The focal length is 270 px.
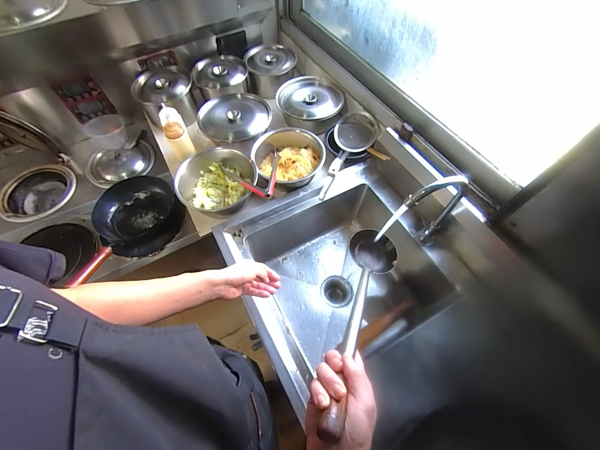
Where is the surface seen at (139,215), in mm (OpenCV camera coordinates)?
(-603, -37, 1028)

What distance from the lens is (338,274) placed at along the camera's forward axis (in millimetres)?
1061

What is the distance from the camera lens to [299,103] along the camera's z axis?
1.010m

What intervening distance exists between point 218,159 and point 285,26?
0.788m

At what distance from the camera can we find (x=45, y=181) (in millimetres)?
1142

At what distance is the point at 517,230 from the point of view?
677 millimetres

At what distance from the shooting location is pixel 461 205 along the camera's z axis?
0.781 m

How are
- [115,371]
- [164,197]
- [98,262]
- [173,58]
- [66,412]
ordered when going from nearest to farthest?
[66,412], [115,371], [98,262], [164,197], [173,58]

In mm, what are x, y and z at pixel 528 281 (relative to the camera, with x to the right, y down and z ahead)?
(626, 154, 750)

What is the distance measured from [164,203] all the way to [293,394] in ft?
2.609

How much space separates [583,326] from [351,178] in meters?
0.715

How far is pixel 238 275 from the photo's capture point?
1.812 feet

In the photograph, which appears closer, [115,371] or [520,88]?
[115,371]

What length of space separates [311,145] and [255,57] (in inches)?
21.44

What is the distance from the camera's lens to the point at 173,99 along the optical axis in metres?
1.050

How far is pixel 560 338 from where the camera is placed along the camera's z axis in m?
0.691

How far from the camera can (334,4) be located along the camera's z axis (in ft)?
3.221

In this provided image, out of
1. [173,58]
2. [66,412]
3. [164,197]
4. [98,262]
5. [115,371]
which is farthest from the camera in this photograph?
[173,58]

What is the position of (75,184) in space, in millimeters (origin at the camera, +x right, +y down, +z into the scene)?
(-920, -166, 1121)

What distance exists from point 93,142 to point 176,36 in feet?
2.105

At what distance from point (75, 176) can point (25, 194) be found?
0.644 ft

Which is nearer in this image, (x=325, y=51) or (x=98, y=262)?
(x=98, y=262)

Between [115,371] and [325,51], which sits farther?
[325,51]
